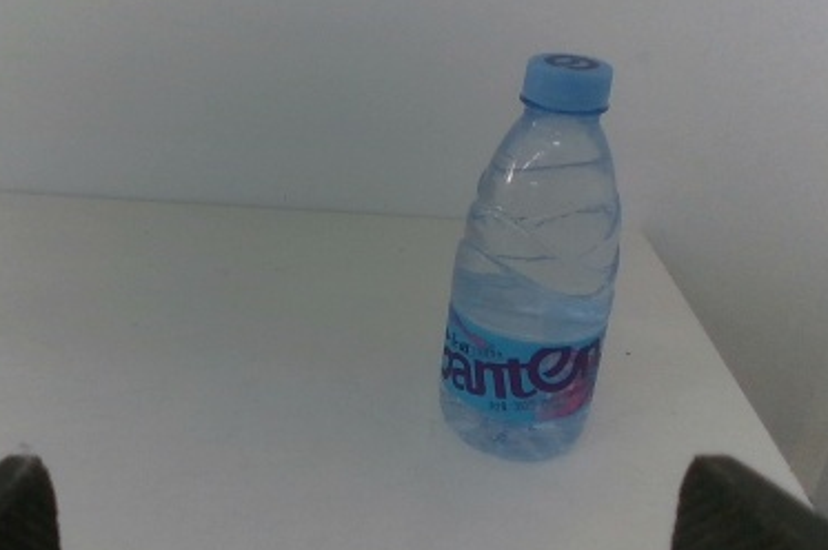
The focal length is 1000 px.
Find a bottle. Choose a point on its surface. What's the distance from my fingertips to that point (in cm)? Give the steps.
Where the fingertips would meet: at (369, 528), depth: about 11.9 cm
Bottle: at (538, 253), depth: about 37.1 cm
Ahead = object depth - fingertip depth = 37.1 - 11.9 = 25.2 cm
Right of the fingertips: about 7.6 cm
Down from the fingertips: about -3.4 cm
Straight-line distance = sqrt(ahead^2 + right^2 + down^2) = sqrt(25.2^2 + 7.6^2 + (-3.4)^2) = 26.5 cm
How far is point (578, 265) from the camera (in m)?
0.371
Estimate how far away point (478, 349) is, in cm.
39.4
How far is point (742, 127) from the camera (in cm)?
60.4
